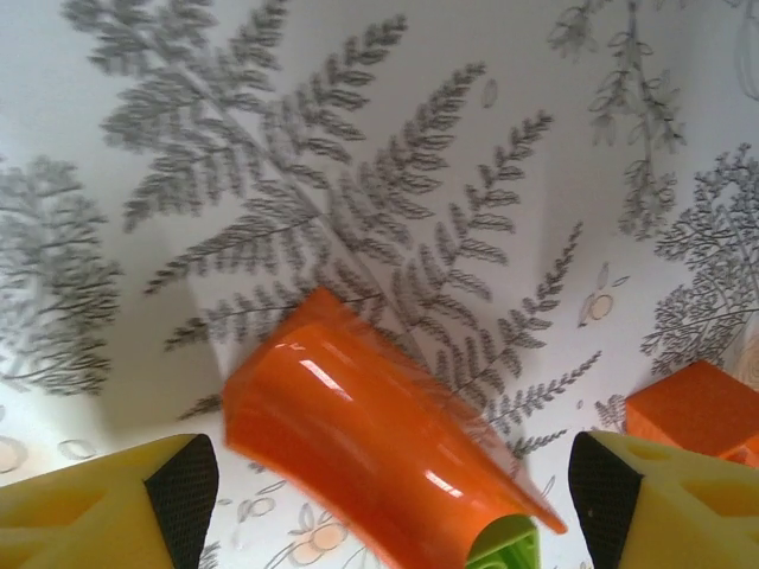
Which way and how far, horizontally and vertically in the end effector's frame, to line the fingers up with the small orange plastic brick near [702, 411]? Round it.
9 cm right, then 2 cm down

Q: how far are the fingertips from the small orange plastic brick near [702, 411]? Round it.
roughly 10 cm

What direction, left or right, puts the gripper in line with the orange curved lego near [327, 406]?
left

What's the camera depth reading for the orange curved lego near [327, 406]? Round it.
roughly 9 cm

